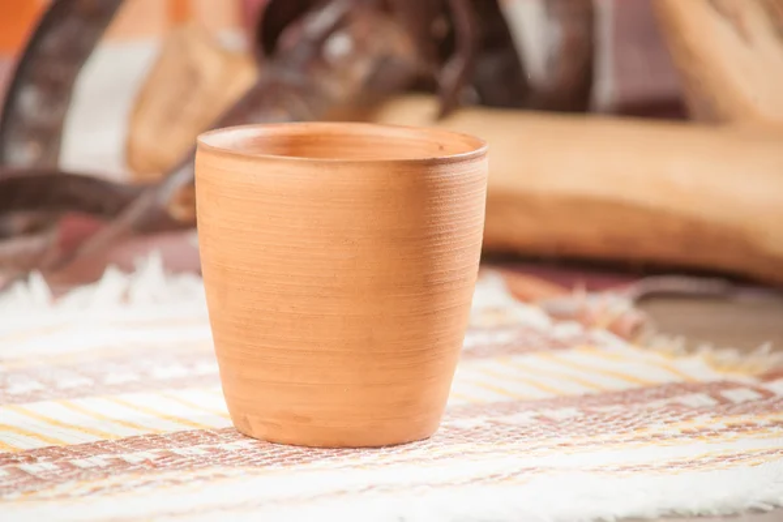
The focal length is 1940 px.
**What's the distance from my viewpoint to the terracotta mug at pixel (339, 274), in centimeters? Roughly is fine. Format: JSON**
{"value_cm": 58}

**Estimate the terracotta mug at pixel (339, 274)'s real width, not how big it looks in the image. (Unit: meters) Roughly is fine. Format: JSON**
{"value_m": 0.08}

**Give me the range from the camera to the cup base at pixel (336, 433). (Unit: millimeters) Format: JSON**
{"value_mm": 600}

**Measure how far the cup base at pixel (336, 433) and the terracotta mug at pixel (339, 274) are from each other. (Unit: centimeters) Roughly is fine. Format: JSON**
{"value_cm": 5}

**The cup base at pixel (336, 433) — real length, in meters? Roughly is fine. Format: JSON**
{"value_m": 0.06}

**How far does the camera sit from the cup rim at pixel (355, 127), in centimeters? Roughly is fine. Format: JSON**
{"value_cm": 65}

